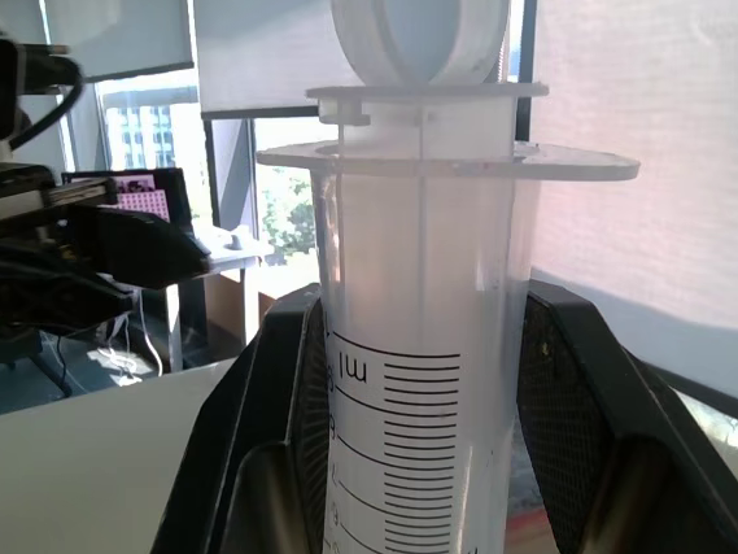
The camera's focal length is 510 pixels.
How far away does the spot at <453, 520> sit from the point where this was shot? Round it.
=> 9 cm
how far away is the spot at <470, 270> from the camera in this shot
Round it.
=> 8 cm
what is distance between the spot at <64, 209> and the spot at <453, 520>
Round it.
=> 17 cm
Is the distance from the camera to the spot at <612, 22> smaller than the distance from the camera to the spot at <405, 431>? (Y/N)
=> N
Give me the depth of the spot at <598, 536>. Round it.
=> 7 cm
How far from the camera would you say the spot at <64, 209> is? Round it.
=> 19 cm
